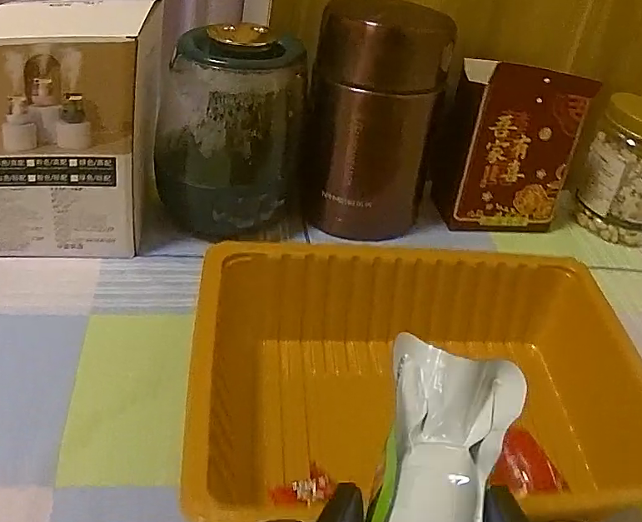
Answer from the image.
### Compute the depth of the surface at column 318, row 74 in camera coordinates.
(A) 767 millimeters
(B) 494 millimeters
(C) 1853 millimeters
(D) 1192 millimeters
B

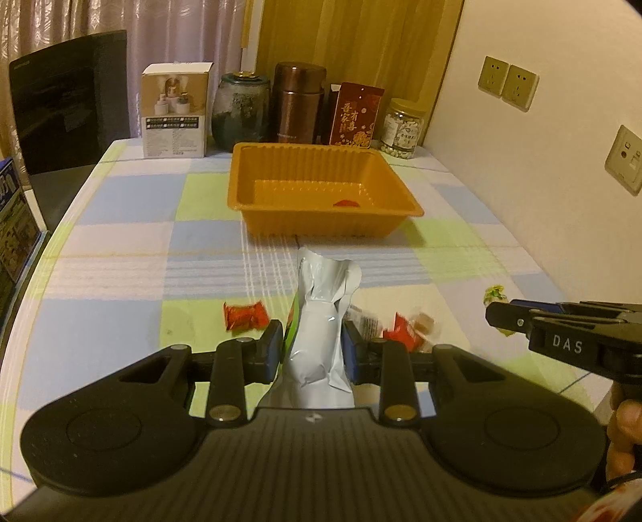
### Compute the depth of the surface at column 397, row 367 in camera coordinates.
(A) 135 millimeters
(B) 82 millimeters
B

